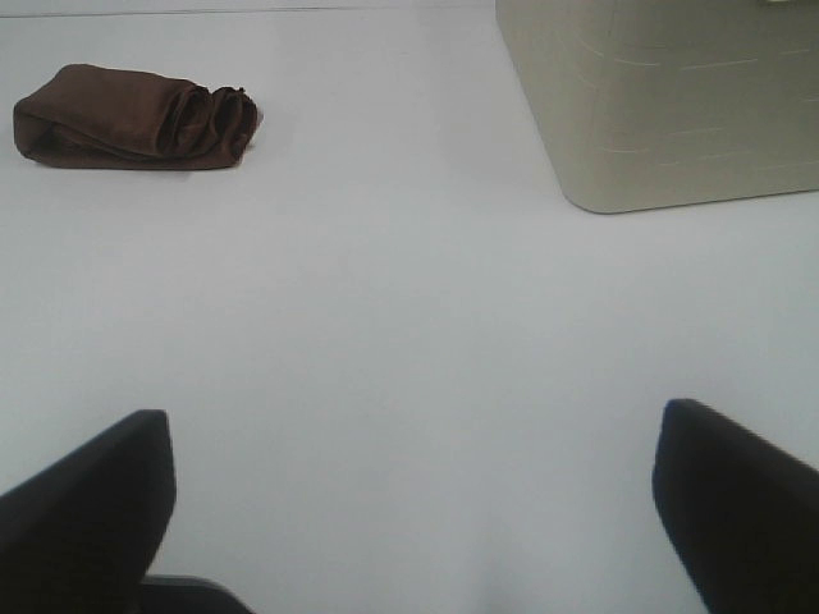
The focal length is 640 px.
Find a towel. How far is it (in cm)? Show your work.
Location: (95, 118)
Edges: (134, 168), (137, 72)
Span in pixels = √((137 - 134)² + (168 - 72)²) = 96 px
True span ≈ 8.0 cm
Depth = focal length · true span / span in pixels = 640 · 8.0 / 96 = 53.3 cm
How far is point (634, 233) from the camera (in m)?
0.457
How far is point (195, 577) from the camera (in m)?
0.332
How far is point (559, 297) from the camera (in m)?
0.427
